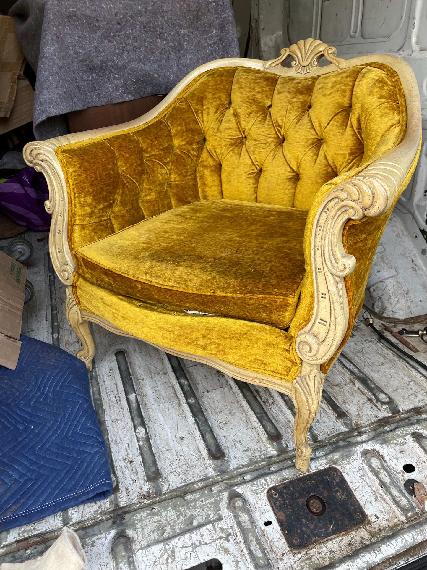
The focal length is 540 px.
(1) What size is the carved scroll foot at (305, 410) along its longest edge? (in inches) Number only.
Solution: 9.0
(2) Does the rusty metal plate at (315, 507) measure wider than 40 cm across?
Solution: No
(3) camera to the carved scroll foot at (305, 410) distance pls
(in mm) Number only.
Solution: 1160
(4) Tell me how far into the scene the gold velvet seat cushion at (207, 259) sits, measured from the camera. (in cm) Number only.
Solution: 122.9
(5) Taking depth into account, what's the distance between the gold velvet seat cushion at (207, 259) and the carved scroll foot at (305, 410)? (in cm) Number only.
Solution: 39.2
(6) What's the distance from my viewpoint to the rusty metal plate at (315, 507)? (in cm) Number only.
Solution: 117.2
